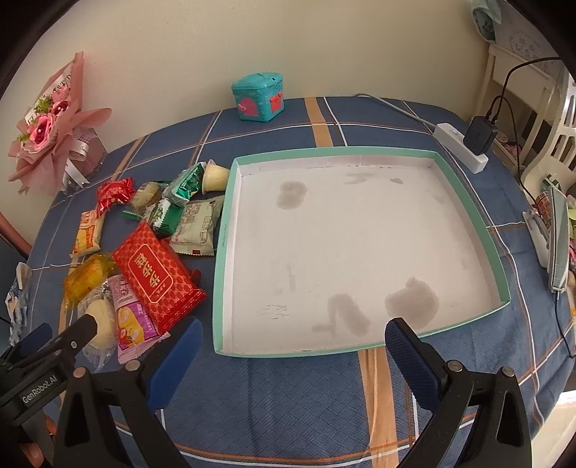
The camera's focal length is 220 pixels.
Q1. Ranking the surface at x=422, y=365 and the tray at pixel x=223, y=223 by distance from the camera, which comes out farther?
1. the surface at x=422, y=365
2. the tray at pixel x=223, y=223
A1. 2

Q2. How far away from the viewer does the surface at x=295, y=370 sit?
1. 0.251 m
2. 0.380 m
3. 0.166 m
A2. 3

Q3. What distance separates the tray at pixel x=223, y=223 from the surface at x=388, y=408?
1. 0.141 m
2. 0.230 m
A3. 2

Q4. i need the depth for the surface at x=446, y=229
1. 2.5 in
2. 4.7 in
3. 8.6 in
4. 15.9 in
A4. 3

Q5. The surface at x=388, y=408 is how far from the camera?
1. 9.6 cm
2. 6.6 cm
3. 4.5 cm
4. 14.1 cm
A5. 4

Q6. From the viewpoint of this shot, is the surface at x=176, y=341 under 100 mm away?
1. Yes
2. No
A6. 1

